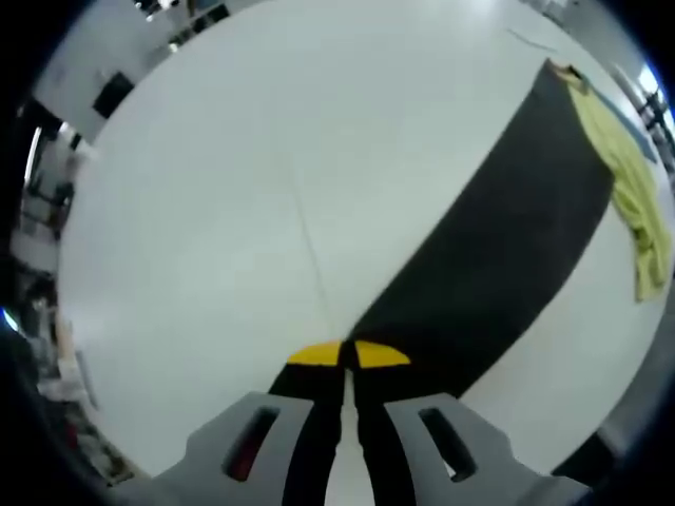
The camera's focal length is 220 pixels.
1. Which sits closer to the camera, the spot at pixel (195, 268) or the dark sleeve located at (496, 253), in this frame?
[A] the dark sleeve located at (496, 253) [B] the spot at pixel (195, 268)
[A]
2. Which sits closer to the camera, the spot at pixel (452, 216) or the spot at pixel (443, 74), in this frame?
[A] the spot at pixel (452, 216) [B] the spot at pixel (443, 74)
[A]
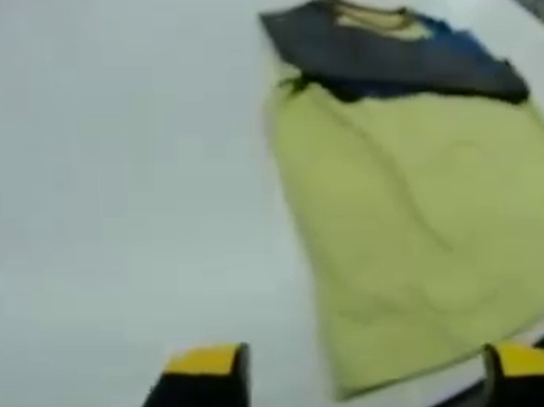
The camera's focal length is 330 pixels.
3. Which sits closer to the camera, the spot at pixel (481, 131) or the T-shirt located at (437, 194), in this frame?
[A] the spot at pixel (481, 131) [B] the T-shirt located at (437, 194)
[B]
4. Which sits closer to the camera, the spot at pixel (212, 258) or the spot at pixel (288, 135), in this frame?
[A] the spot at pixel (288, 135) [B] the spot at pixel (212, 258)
[B]
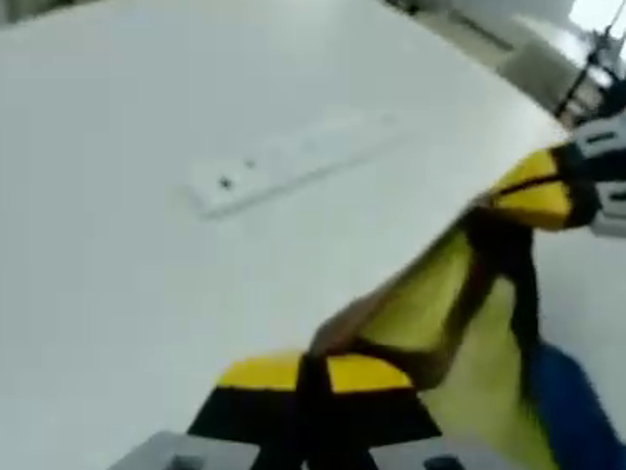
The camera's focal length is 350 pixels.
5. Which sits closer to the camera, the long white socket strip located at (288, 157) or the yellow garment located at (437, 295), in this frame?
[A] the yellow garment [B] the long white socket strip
[A]
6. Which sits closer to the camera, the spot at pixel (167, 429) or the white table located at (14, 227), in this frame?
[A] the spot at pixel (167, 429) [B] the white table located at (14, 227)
[A]
